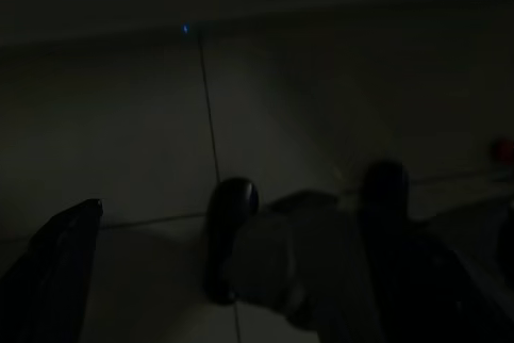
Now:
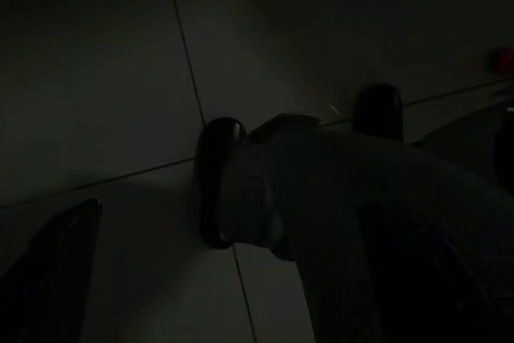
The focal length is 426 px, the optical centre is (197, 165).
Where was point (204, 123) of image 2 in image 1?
[219, 180]
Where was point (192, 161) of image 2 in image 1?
[203, 215]
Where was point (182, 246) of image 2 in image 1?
[184, 298]
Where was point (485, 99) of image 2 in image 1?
[486, 185]
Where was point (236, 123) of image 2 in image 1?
[250, 183]
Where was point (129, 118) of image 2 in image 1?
[147, 168]
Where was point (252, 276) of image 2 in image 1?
[250, 336]
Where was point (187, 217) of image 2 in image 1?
[192, 270]
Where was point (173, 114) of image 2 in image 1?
[190, 169]
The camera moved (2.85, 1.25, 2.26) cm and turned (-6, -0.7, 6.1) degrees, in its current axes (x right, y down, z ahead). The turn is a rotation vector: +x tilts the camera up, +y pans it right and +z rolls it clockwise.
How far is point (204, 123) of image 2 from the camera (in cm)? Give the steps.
In image 1: (219, 180)
Lens distortion: small
Without the rotation = (219, 180) rotated by (6, 0.7, -6.1) degrees = (223, 133)
Parallax in x = 223 - 204 = 19 px
Pixels from centre = 223 - 197 = 26 px
Depth = (focal length * move right - pixels from centre * move ahead) / parallax = (426 * 2.85 - 26 * 2.26) / 19 = (1214.1 - 58.76) / 19 = 1155.34 / 19 = 60.8 cm
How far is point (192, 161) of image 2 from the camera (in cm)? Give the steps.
In image 1: (203, 215)
Lens distortion: small
Without the rotation = (203, 215) rotated by (6, 0.7, -6.1) degrees = (211, 169)
Parallax in x = 211 - 192 = 19 px
Pixels from centre = 211 - 197 = 14 px
Depth = (focal length * move right - pixels from centre * move ahead) / parallax = (426 * 2.85 - 14 * 2.26) / 19 = (1214.1 - 31.64) / 19 = 1182.46 / 19 = 62.2 cm
